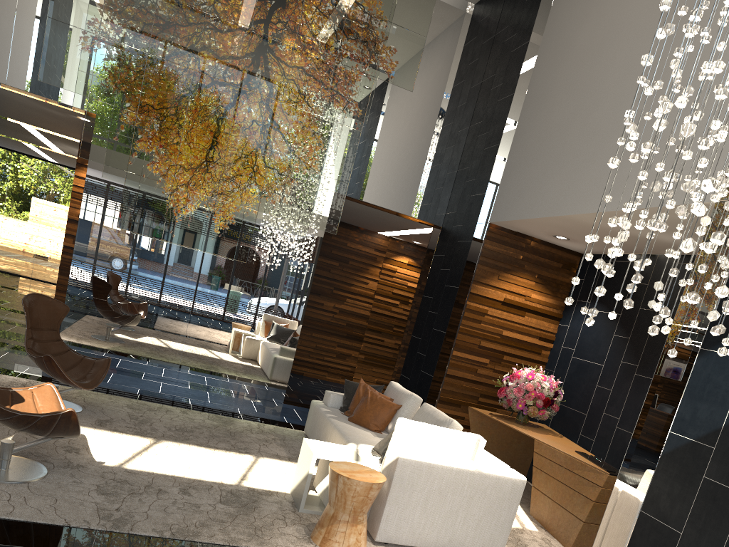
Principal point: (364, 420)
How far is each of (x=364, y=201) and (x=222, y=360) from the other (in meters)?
2.73

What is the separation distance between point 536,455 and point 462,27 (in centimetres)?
550

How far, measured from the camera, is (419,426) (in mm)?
4388

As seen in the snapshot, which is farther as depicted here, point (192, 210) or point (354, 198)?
point (354, 198)

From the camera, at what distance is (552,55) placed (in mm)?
6339

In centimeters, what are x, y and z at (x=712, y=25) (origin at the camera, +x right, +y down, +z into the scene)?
(245, -277, 431)

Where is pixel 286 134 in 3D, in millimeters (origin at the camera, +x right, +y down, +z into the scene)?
(-833, -3064, 6561)

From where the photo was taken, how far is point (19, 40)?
6465mm

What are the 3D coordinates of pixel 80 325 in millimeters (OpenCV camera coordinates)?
(-3395, -1144, 7327)

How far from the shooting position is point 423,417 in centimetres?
543

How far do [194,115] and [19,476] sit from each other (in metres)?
4.28

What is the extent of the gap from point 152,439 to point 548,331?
4833 millimetres

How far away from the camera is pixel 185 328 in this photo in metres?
7.67

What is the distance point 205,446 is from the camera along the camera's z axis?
17.9 ft

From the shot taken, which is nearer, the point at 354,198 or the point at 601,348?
the point at 601,348

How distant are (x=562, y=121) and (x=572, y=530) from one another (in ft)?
12.7

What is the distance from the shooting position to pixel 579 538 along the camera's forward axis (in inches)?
207

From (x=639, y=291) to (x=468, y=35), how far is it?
13.3 ft

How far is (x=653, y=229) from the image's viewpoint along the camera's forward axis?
209 cm

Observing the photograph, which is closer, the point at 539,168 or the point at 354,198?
the point at 539,168

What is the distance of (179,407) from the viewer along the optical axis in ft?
21.6

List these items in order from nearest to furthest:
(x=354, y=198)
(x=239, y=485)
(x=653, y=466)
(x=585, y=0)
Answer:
(x=653, y=466), (x=239, y=485), (x=585, y=0), (x=354, y=198)

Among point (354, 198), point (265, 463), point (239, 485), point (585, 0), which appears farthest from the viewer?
point (354, 198)
